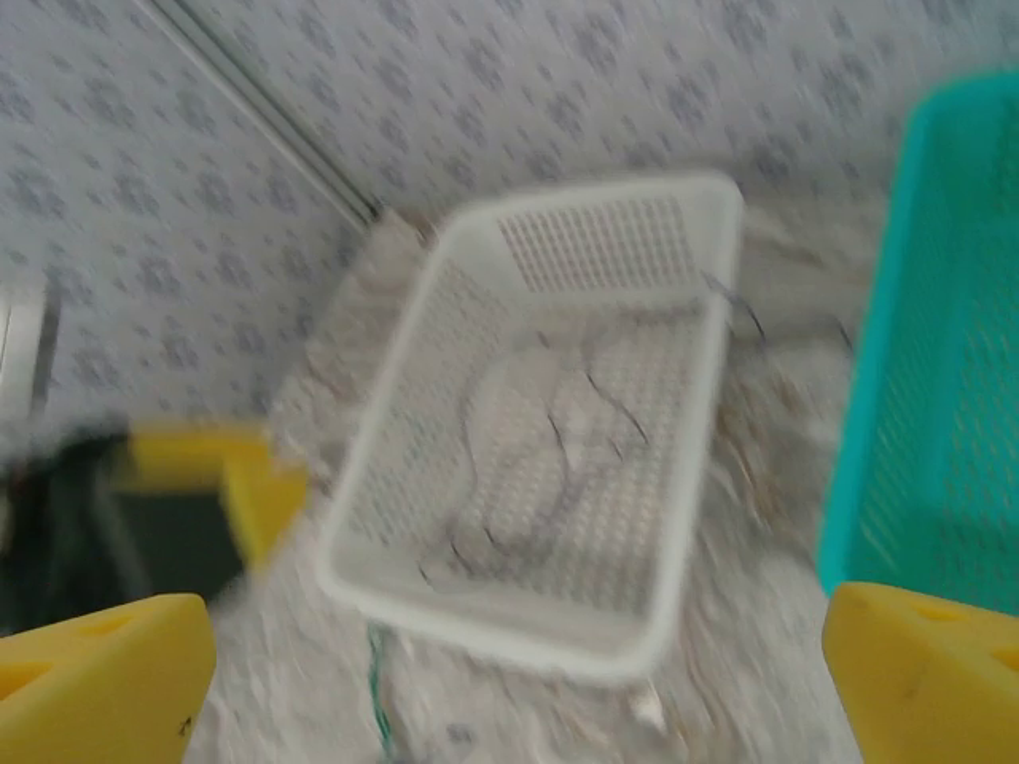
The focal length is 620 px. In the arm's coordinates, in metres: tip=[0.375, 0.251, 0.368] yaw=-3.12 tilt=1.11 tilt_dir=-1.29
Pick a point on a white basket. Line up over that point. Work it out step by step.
White basket: pixel (518, 494)
Where the gripper would land: (798, 755)
Gap right in the image: about -0.167 m
Gap up in the image: about 0.192 m
Image right, in the arm's axes = (cos(yaw), sin(yaw)) = (cos(-3.12), sin(-3.12)) = (-1.000, -0.022)
Image up, in the arm's axes = (-sin(yaw), cos(yaw)) = (0.022, -1.000)
Move = gap right * image right + gap up * image up = -0.167 * (-1.000, -0.022) + 0.192 * (0.022, -1.000) = (0.171, -0.188) m
Goal = tip + move = (0.375, 0.251) + (0.171, -0.188) = (0.546, 0.063) m
Distance to move = sqrt(0.171^2 + (-0.188)^2) = 0.254 m
Already lined up (within 0.02 m)? 0.254 >= 0.02, so no
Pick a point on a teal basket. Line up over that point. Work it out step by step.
Teal basket: pixel (921, 518)
Where the gripper would land: (798, 755)
Gap right in the image: about 0.101 m
Gap up in the image: about 0.119 m
Image right, in the arm's axes = (cos(yaw), sin(yaw)) = (cos(-3.12), sin(-3.12)) = (-1.000, -0.022)
Image up, in the arm's axes = (-sin(yaw), cos(yaw)) = (0.022, -1.000)
Move = gap right * image right + gap up * image up = 0.101 * (-1.000, -0.022) + 0.119 * (0.022, -1.000) = (-0.098, -0.121) m
Goal = tip + move = (0.375, 0.251) + (-0.098, -0.121) = (0.277, 0.130) m
Distance to move = sqrt((-0.098)^2 + (-0.121)^2) = 0.156 m
Already lined up (within 0.02 m)? 0.156 >= 0.02, so no
